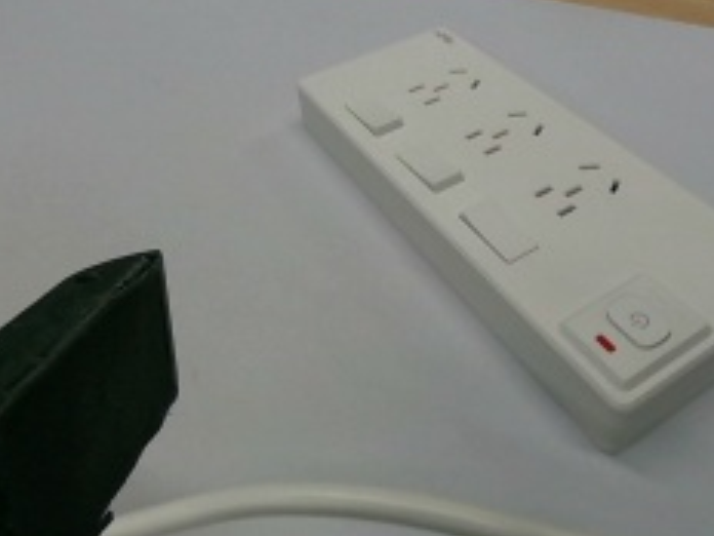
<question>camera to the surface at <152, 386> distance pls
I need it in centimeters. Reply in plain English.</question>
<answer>About 8.7 cm from the camera.</answer>
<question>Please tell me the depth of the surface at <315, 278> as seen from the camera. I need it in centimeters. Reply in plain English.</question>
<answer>26.1 cm or so.</answer>
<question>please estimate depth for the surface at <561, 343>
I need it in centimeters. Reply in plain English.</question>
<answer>Somewhere near 19.7 cm.</answer>
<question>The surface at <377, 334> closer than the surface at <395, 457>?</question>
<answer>No</answer>
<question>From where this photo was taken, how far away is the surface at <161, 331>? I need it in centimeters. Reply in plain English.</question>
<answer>It's 8.9 cm away.</answer>
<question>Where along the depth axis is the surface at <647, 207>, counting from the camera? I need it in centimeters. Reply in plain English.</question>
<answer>Roughly 23.0 cm from the viewpoint.</answer>
